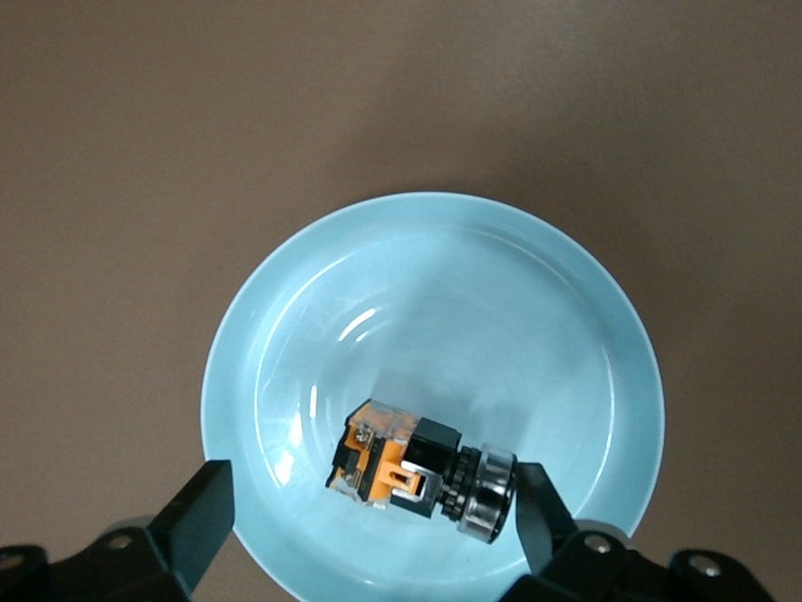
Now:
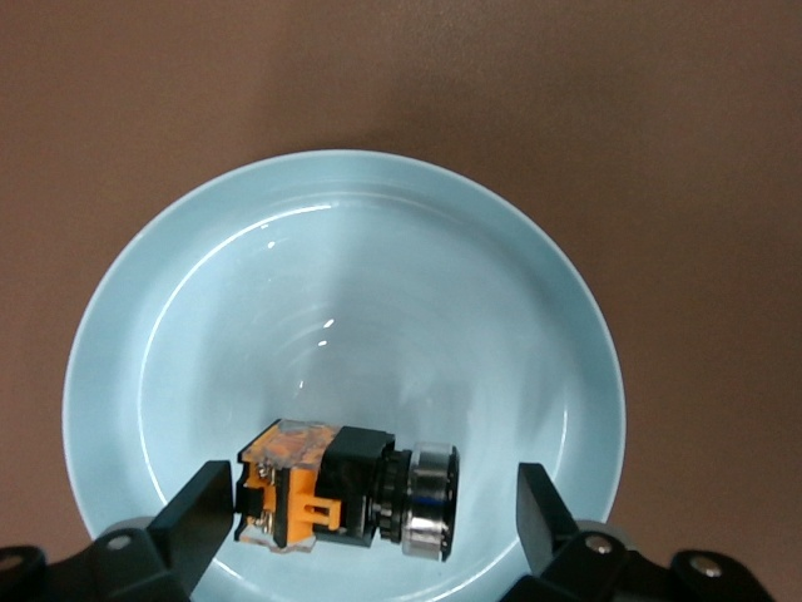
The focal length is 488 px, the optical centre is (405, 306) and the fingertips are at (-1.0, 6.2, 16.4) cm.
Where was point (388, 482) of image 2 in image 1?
[459, 469]
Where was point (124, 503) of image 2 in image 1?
[233, 447]
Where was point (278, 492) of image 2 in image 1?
[372, 456]
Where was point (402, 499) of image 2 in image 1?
[470, 486]
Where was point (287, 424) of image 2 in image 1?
[376, 404]
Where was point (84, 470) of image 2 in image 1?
[211, 422]
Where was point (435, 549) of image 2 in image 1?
[487, 533]
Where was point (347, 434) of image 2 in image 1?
[426, 424]
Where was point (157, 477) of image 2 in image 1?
[260, 433]
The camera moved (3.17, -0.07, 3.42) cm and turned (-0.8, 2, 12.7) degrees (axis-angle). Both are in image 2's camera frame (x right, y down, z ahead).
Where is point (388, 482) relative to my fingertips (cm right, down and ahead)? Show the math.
Same point in image 1: (459, 469)
Lens distortion: small
Corrected for the turn = (459, 469) rotated by (0.8, -2, -12.7) degrees = (475, 447)
Disparity in x = 475 - 388 = 87 px
Pixels from centre = 475 - 405 = 70 px
Depth = (focal length * move right - pixels from centre * move ahead) / disparity = (488 * 3.17 - 70 * 3.42) / 87 = (1546.96 - 239.4) / 87 = 1307.56 / 87 = 15.0 cm
Right of the camera = (x - centre x) * depth / focal length = (388 - 405) * 15.0 / 488 = -0.5 cm
Down from the camera = (y - centre y) * depth / focal length = (482 - 306) * 15.0 / 488 = 5.4 cm
From the fingertips = (right, down, depth) - fingertips = (-0.5, 5.4, 15.0) - (-1.0, 6.2, 16.4) = (0.5, -0.8, -1.4) cm
Is that point where the fingertips would close? yes
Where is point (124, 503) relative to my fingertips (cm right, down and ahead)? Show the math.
Same point in image 1: (233, 447)
Lens distortion: small
Corrected for the turn = (233, 447) rotated by (0.8, -2, -12.7) degrees = (249, 478)
Disparity in x = 249 - 124 = 125 px
Pixels from centre = 249 - 405 = -156 px
Depth = (focal length * move right - pixels from centre * move ahead) / disparity = (488 * 3.17 - (-156) * 3.42) / 125 = (1546.96 - (-533.52)) / 125 = 2080.48 / 125 = 16.6 cm
Right of the camera ~ -9.7 cm
Down from the camera ~ 6.8 cm
From the fingertips = (right, down, depth) - fingertips = (-9.7, 6.8, 16.6) - (-1.0, 6.2, 16.4) = (-8.7, 0.6, 0.2) cm
Is that point where the fingertips would close? no
